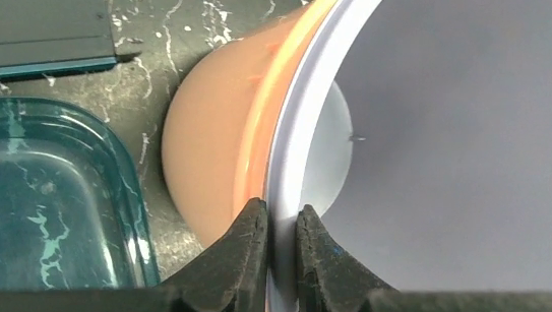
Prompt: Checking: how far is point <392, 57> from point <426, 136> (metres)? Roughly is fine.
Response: 0.06

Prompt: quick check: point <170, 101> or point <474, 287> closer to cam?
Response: point <474, 287>

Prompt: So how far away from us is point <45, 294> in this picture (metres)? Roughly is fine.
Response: 0.03

